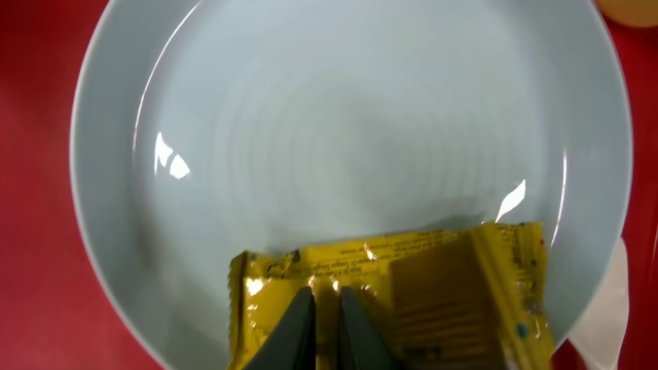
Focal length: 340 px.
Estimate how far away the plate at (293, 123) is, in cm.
11.2
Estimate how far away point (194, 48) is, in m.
0.11
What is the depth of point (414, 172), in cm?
13.0
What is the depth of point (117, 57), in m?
0.10
